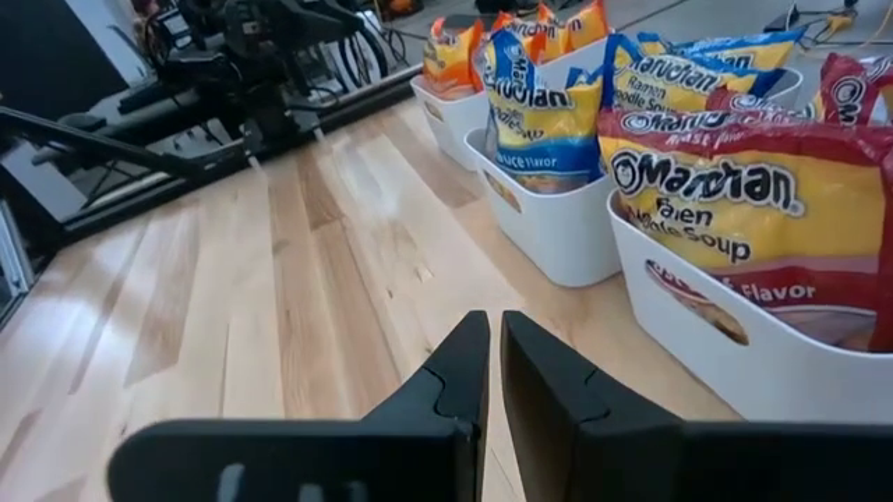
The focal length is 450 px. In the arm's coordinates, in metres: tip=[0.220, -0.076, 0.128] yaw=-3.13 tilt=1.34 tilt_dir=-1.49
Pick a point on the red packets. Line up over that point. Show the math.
Red packets: pixel (712, 188)
Spot straight below the gripper: below the picture
Error right in the picture ~ 0.088 m
Error up in the picture ~ 0.077 m
Picture right, in the arm's axes = (cos(yaw), sin(yaw)) = (cos(-3.13), sin(-3.13)) = (-1.000, -0.012)
Picture up, in the arm's axes = (-sin(yaw), cos(yaw)) = (0.012, -1.000)
Move = error right * picture right + error up * picture up = 0.088 * (-1.000, -0.012) + 0.077 * (0.012, -1.000) = (-0.087, -0.078) m
Goal = tip + move = (0.220, -0.076) + (-0.087, -0.078) = (0.133, -0.154) m
Length of the move = sqrt((-0.087)**2 + (-0.078)**2) = 0.117 m
Lined up before the move (within 0.02 m)? 0.117 >= 0.02, so no
